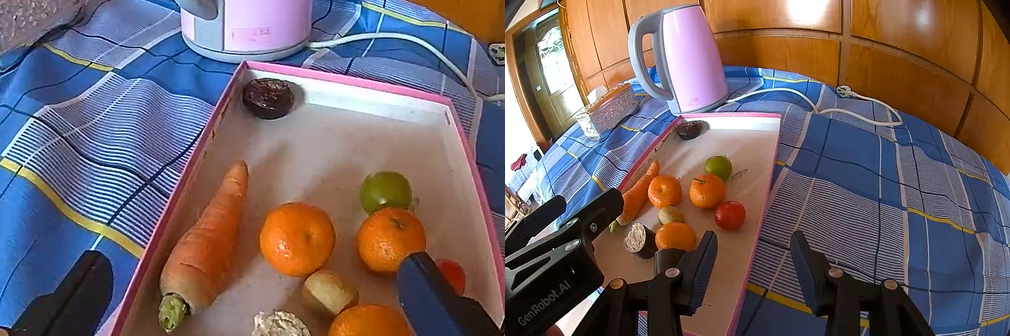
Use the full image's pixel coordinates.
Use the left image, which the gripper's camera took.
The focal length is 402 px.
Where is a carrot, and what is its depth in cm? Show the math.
Location: (208, 243)
Endpoints: (183, 234), (231, 262)
Apparent size = √((231 - 183)² + (262 - 234)²) = 56 px
Physical size ≈ 2.8 cm
Depth = focal length · physical size / apparent size = 402 · 2.8 / 56 = 20.1 cm
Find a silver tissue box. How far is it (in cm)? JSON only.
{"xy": [10, 9], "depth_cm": 36.2}
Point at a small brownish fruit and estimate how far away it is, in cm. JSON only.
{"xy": [328, 293], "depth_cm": 18.4}
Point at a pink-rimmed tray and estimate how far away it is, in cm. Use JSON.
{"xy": [447, 115], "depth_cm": 31.1}
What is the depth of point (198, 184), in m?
0.25
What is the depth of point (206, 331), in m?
0.18
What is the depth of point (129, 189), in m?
0.25
